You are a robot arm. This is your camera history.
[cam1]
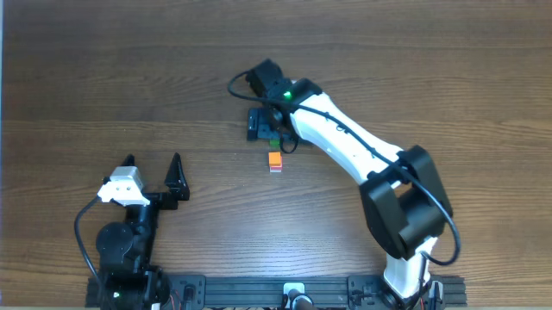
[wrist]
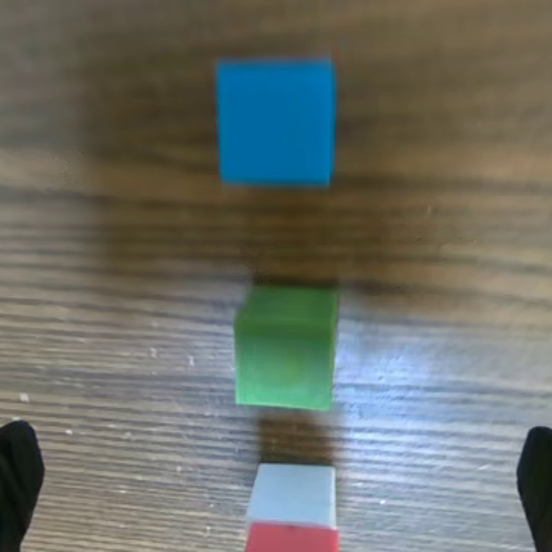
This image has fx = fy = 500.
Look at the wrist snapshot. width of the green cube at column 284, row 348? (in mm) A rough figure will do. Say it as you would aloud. Twenty-five millimetres
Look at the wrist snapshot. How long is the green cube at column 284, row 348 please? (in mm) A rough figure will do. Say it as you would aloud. Thirty-six millimetres
